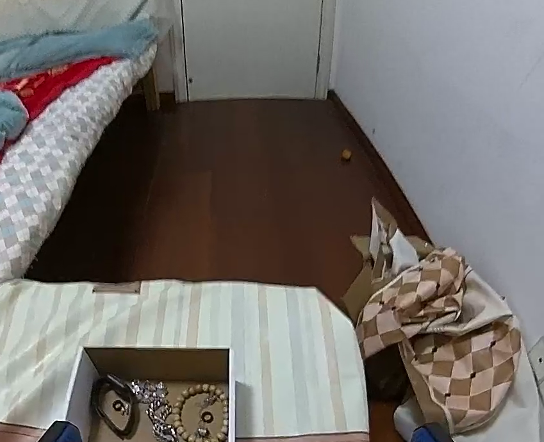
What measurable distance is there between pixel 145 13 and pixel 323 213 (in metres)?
1.444

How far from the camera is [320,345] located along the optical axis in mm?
491

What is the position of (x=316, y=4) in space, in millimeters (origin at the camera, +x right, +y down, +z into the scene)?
(273, -1287, 2065)

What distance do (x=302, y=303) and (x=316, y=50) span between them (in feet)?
6.861

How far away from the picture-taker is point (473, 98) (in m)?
0.984

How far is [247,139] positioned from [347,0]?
39.04 inches

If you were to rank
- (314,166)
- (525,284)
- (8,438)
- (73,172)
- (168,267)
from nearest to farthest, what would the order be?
1. (8,438)
2. (525,284)
3. (73,172)
4. (168,267)
5. (314,166)

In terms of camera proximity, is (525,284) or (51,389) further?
(525,284)

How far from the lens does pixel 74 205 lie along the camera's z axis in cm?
148.1

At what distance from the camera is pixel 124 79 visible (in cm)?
142.2

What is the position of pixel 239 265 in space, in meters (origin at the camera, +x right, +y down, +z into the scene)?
(-0.105, 0.142, 1.260)

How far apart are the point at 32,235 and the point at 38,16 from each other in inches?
71.62

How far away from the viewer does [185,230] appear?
1382 millimetres

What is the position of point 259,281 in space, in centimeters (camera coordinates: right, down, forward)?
(-3.8, 18.7, 121.3)

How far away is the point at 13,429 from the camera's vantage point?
351mm

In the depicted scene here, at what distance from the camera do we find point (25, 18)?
1.731 m

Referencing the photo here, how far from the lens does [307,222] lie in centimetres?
145.3

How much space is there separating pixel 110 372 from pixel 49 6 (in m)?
2.192

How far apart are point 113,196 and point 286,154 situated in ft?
2.618

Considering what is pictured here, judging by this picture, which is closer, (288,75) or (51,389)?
(51,389)

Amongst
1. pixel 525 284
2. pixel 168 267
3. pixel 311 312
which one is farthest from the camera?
pixel 168 267

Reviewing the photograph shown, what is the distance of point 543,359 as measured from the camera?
0.684 meters

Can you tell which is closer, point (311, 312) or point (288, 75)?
point (311, 312)
